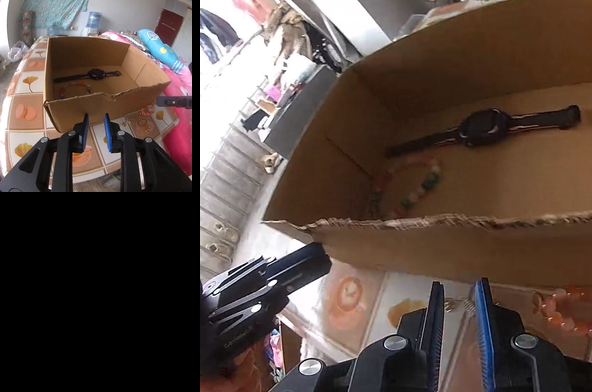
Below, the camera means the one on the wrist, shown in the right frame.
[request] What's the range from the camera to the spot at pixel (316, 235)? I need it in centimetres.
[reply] 20.5 centimetres
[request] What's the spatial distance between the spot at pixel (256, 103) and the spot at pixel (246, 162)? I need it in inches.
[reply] 22.1 inches
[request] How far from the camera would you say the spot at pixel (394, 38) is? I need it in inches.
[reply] 65.3 inches
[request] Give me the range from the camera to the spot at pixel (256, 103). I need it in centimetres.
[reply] 236.8 centimetres
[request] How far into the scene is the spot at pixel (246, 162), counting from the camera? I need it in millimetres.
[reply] 2344 millimetres
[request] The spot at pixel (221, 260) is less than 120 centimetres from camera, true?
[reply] no
